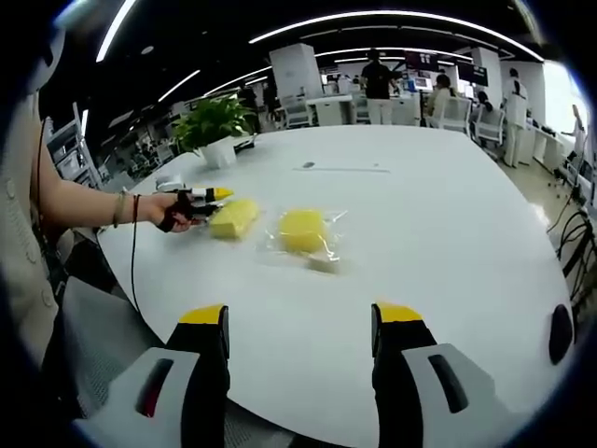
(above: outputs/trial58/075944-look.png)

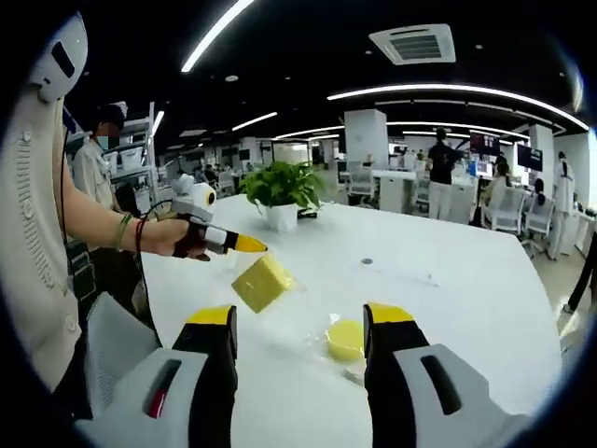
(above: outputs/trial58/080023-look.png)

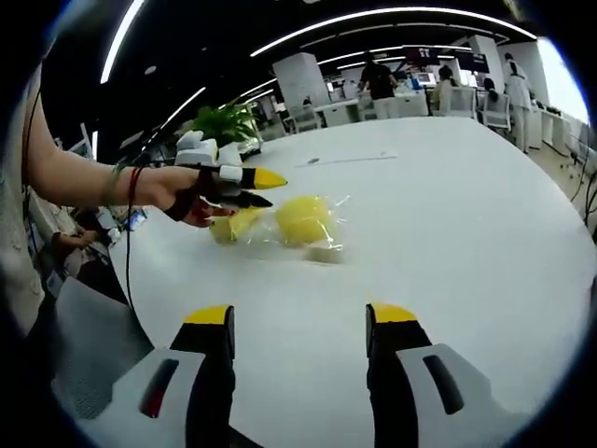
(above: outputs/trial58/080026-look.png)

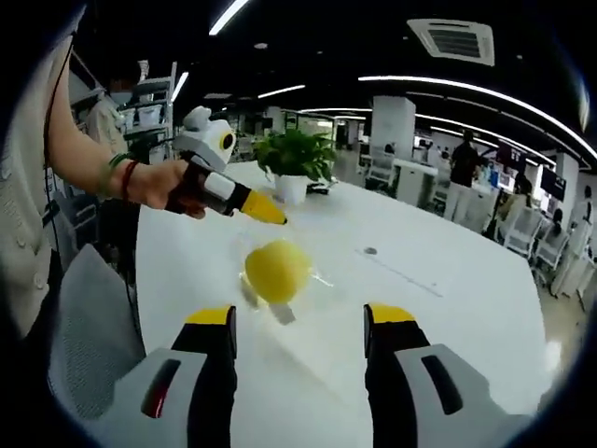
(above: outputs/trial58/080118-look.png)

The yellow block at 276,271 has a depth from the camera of 21.8 cm.
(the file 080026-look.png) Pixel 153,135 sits 445.8 cm from the camera.
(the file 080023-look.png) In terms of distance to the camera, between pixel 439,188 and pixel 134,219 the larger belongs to pixel 439,188.
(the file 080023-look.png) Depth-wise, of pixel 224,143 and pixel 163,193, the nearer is pixel 163,193.
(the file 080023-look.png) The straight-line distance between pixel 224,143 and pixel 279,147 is 181.9 cm.
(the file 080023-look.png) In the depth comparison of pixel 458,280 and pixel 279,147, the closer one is pixel 458,280.
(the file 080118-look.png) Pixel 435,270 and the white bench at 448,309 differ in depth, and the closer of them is the white bench at 448,309.
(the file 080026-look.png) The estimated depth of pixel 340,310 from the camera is 18.0 cm.
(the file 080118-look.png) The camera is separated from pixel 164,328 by 26.3 cm.
